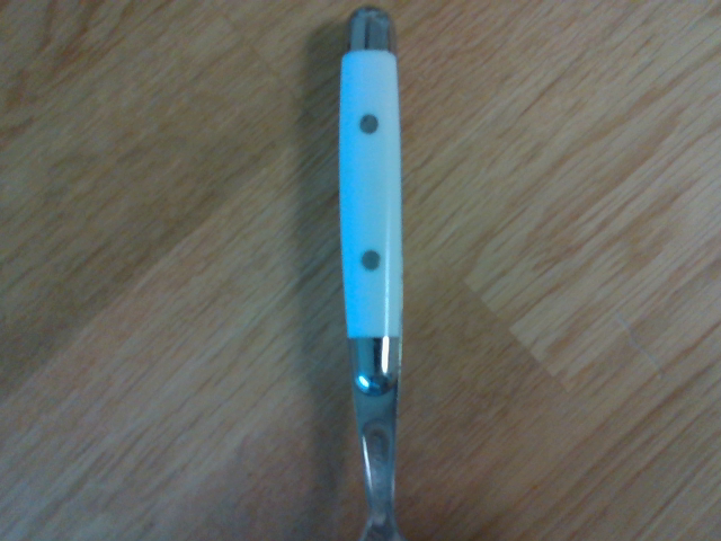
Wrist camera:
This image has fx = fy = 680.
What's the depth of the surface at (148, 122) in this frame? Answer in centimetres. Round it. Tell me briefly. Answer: 19 centimeters from the camera.
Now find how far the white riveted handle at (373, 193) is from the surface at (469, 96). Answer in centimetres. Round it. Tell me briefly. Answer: Looks like 4 centimeters.
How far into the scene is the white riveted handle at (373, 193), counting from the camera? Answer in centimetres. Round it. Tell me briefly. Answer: Estimated at 18 centimeters.
